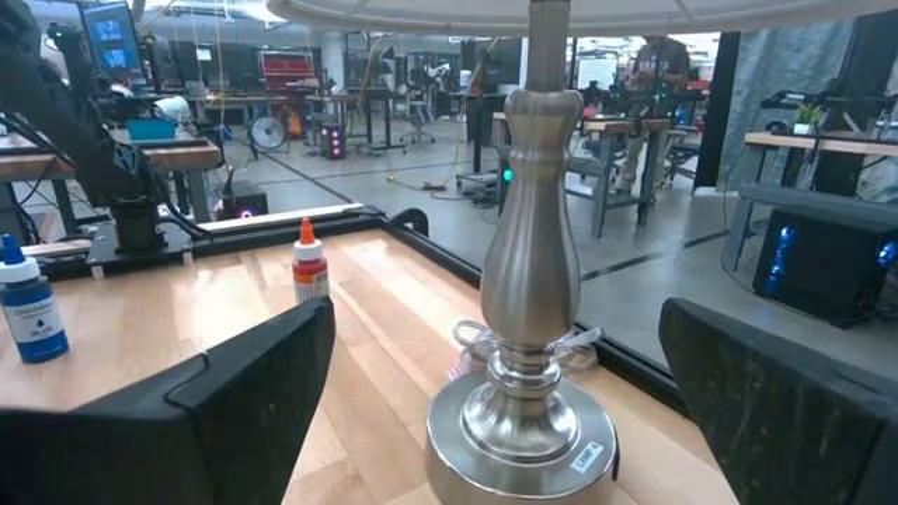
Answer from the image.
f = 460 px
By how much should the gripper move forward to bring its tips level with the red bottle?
approx. 0.326 m
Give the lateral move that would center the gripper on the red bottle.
left by 0.148 m
